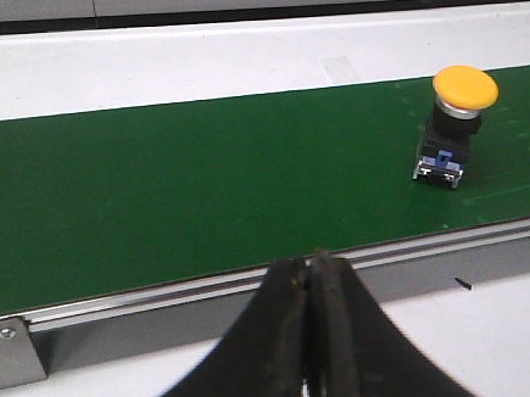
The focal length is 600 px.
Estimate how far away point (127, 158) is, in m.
0.39
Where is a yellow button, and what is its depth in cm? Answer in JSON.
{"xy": [466, 87], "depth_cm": 35.5}
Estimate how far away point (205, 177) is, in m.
0.38
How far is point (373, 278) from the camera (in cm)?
42.5
